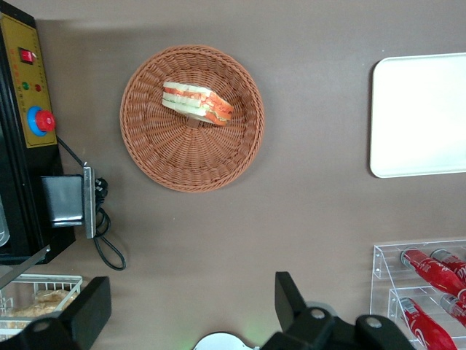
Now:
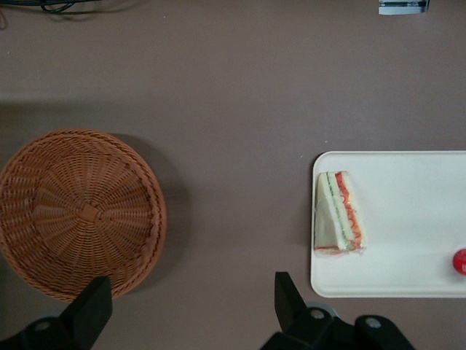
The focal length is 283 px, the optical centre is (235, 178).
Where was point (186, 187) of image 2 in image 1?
[270, 95]
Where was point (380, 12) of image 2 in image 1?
out of view
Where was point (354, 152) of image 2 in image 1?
[406, 57]
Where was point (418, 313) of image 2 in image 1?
[450, 186]
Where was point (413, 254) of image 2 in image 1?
[448, 140]
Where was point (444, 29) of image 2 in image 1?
out of view
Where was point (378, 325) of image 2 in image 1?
on the gripper
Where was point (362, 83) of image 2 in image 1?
out of view
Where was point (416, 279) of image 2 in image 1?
[450, 159]
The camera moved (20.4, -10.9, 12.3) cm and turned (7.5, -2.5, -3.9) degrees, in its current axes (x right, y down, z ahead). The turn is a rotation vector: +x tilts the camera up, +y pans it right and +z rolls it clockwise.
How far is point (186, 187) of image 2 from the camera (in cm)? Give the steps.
Match in image 1: (270, 95)
Lens distortion: small
Without the rotation = (270, 95) rotated by (-7.5, 2.5, 3.9) degrees = (286, 136)
Shift in x = 286 - 186 = 100 px
Pixels from centre = 286 - 235 = 51 px
Depth = (focal length * move right - pixels from centre * move ahead) / shift = (283 * 20.4 - 51 * 12.3) / 100 = (5773.2 - 627.3) / 100 = 5145.9 / 100 = 51.5 cm
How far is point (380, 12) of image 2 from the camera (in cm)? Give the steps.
Match in image 1: out of view, so can't triangulate
Depth ≈ 48.7 cm
